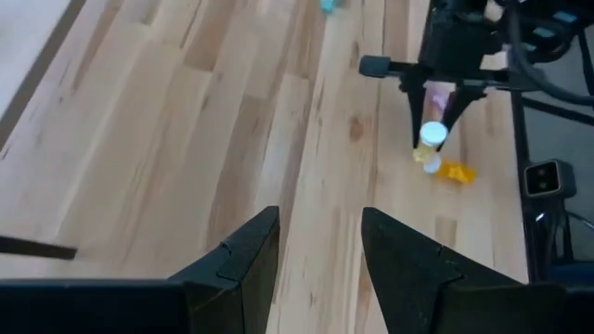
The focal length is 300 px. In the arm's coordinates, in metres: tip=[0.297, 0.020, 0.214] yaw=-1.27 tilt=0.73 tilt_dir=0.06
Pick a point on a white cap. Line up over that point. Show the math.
White cap: pixel (433, 130)
Where the gripper would land: (265, 261)
Error right in the image ~ 0.183 m
Error up in the image ~ 0.142 m
Image right, in the arm's axes = (cos(yaw), sin(yaw)) = (cos(-1.27), sin(-1.27)) = (0.296, -0.955)
Image up, in the arm's axes = (-sin(yaw), cos(yaw)) = (0.955, 0.296)
Move = error right * image right + error up * image up = 0.183 * (0.296, -0.955) + 0.142 * (0.955, 0.296) = (0.190, -0.133) m
Goal = tip + move = (0.297, 0.020) + (0.190, -0.133) = (0.487, -0.113) m
Length of the move = sqrt(0.190**2 + (-0.133)**2) = 0.232 m
Lined up already (within 0.02 m)? 0.232 >= 0.02, so no
